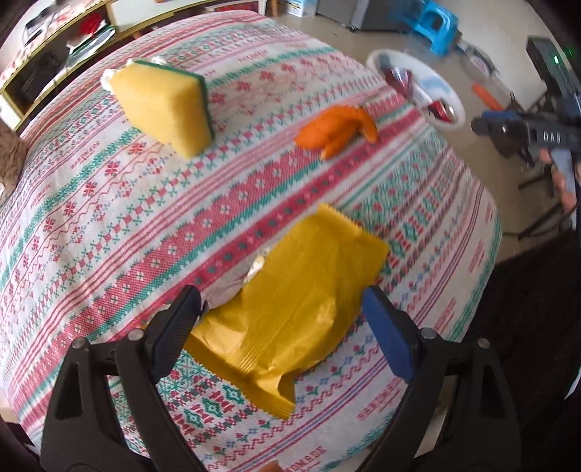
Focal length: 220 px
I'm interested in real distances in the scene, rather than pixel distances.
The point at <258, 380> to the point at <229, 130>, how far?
0.168 m
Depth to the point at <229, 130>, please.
0.158 m
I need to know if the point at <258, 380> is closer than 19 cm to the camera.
yep
